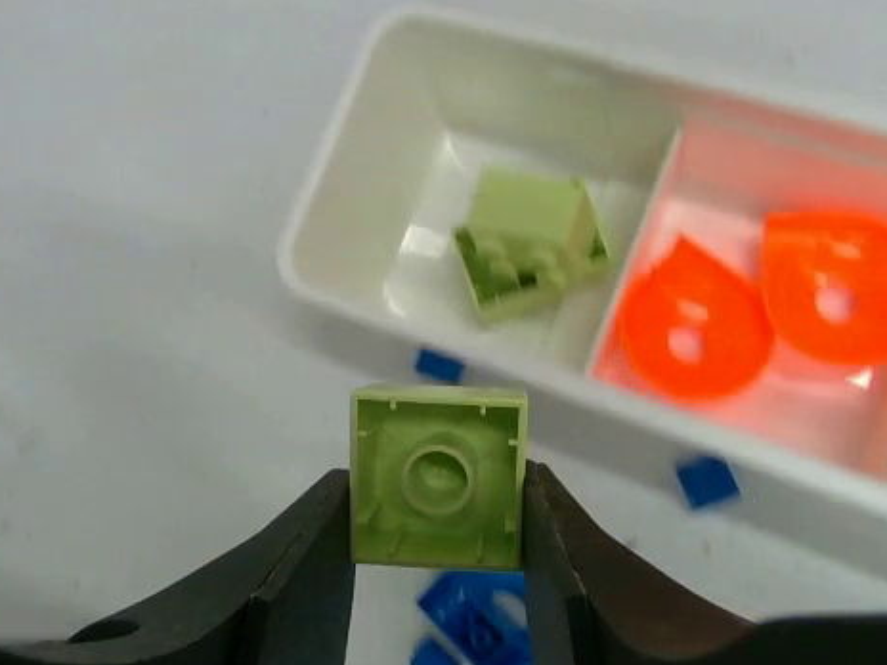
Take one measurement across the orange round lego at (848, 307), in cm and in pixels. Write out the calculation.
Physical size ≈ 4.5 cm
Endpoints: (848, 214), (848, 364)
Size in pixels = 364 − 214 = 150 px
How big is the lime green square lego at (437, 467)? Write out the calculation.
Physical size ≈ 3.4 cm
Endpoints: (434, 566), (440, 387)
Size in pixels = √((440 − 434)² + (566 − 387)²) = 179 px
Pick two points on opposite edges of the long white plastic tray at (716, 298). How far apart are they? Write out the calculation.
Physical size ≈ 11.2 cm
Endpoints: (663, 451), (785, 106)
Size in pixels = √((785 − 663)² + (451 − 106)²) = 366 px
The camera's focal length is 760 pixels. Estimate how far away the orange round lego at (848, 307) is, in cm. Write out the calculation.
Depth = focal length × physical size ÷ size in pixels = 760 × 4.5 ÷ 150 = 22.8 cm
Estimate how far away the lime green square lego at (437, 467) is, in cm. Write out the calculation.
Depth = focal length × physical size ÷ size in pixels = 760 × 3.4 ÷ 179 = 14.4 cm
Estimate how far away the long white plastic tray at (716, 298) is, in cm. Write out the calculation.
Depth = focal length × physical size ÷ size in pixels = 760 × 11.2 ÷ 366 = 23.3 cm
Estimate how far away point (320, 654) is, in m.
0.106
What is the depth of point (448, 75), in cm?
25.5
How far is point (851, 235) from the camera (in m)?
0.226
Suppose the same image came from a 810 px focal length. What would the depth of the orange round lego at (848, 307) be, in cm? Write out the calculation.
Depth = focal length × physical size ÷ size in pixels = 810 × 4.5 ÷ 150 = 24.3 cm
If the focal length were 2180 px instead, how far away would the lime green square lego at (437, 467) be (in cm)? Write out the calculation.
Depth = focal length × physical size ÷ size in pixels = 2180 × 3.4 ÷ 179 = 41.4 cm
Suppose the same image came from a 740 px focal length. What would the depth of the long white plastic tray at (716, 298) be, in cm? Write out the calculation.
Depth = focal length × physical size ÷ size in pixels = 740 × 11.2 ÷ 366 = 22.6 cm
